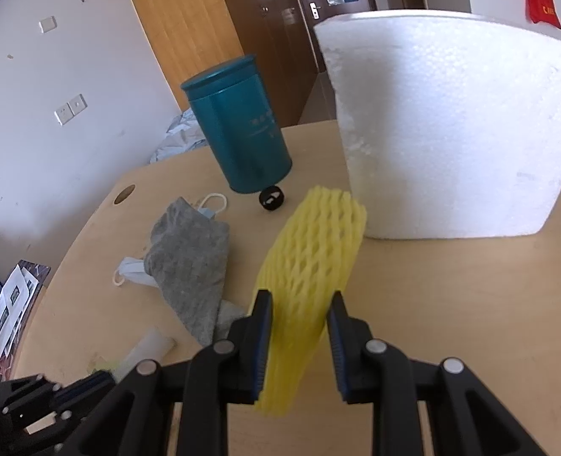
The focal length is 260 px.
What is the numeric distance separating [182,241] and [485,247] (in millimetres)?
243

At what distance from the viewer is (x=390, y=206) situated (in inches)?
6.54

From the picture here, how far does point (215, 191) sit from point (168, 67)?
5.081 ft

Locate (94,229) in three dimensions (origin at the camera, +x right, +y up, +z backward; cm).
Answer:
(-35.5, -0.2, -40.2)

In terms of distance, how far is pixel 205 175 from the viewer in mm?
371

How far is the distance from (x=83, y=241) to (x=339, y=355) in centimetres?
50.5

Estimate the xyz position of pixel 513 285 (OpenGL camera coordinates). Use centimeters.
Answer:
(16.7, -4.1, -12.7)

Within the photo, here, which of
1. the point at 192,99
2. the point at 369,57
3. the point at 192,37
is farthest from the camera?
the point at 192,37

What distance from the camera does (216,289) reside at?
18.7 centimetres

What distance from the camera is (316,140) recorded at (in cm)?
34.0

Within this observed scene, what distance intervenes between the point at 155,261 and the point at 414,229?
19.8 cm

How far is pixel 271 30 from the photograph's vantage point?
1.607 meters

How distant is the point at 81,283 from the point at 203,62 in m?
1.473

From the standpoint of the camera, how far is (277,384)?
0.100 m

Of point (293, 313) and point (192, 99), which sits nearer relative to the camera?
point (293, 313)

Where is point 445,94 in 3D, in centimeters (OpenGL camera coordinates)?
(8.0, 6.7, -9.8)

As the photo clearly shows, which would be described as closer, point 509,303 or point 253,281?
point 509,303

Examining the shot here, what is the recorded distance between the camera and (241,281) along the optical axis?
214 mm

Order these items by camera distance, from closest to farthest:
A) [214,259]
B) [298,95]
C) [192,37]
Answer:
1. [214,259]
2. [192,37]
3. [298,95]

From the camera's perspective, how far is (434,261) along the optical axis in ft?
0.549

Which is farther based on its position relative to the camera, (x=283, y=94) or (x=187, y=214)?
(x=283, y=94)

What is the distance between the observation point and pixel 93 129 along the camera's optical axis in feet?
3.152

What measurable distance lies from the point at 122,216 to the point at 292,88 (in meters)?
2.088
